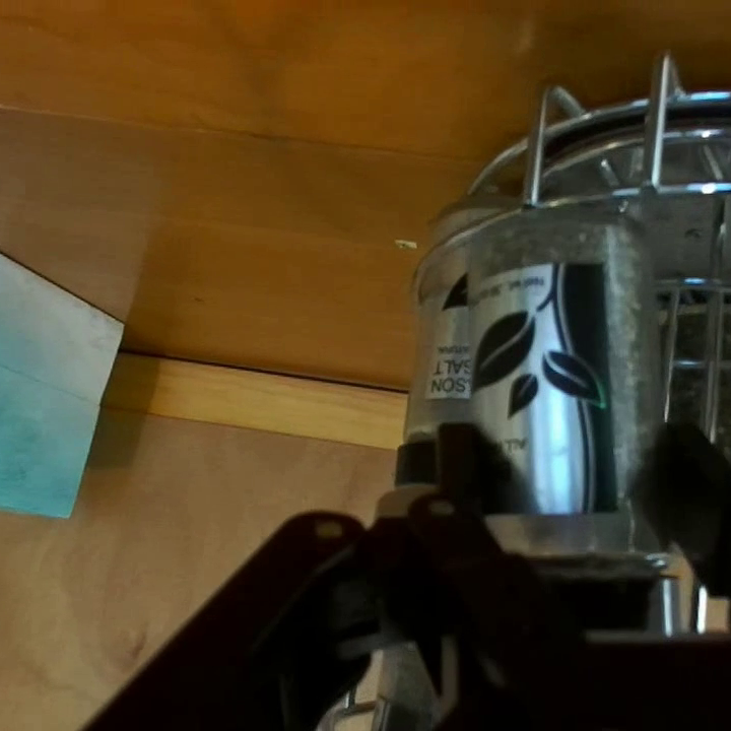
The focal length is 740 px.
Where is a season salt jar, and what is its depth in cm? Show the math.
Location: (559, 267)
Endpoints: (559, 208), (570, 513)
Size in the image = √((570 − 559)² + (513 − 208)²) = 305 px
Physical size ≈ 6.5 cm
Distance = focal length × physical size ÷ size in the image = 740 × 6.5 ÷ 305 = 15.8 cm
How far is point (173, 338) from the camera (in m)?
0.494
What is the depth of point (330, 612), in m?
0.111
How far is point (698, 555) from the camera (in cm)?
14.4
